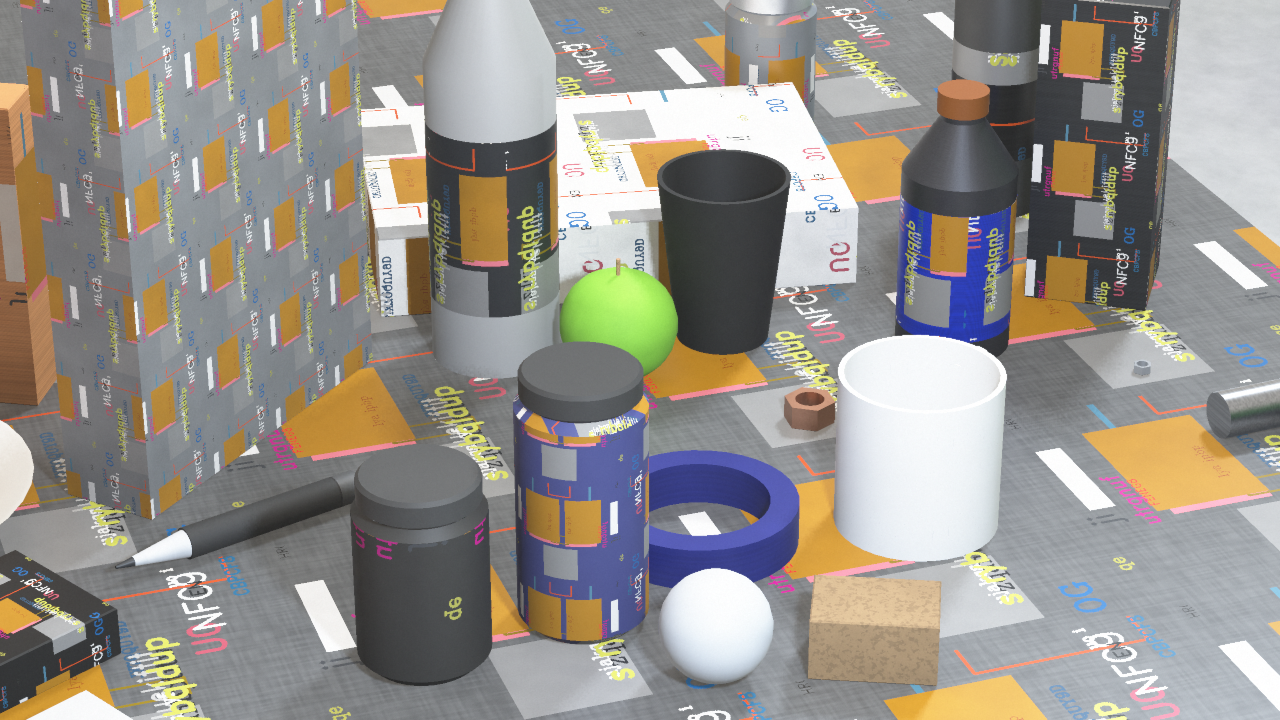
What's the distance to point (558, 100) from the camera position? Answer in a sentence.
Its depth is about 2.10 meters.

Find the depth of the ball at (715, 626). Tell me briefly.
Maybe 1.54 meters.

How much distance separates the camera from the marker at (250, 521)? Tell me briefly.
1.69 meters.

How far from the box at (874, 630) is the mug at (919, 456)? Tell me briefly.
0.12 meters

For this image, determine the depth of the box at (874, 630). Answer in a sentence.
I'd estimate 1.56 meters.

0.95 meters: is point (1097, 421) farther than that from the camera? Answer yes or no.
Yes.

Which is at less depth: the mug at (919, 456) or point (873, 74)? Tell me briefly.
Going with the mug at (919, 456).

